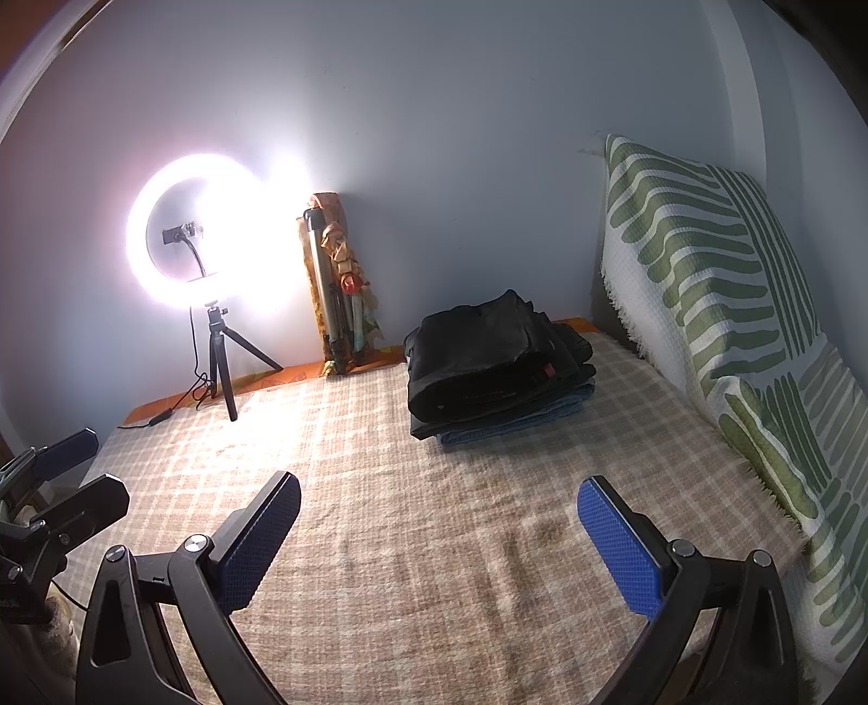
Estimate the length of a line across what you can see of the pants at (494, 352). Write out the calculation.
True size ≈ 18.6 cm
Opposite edges: (409, 380), (552, 334)
Apparent size = √((552 - 409)² + (380 - 334)²) = 150 px
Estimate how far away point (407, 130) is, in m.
0.450
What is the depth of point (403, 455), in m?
0.400
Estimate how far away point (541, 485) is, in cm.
33.6
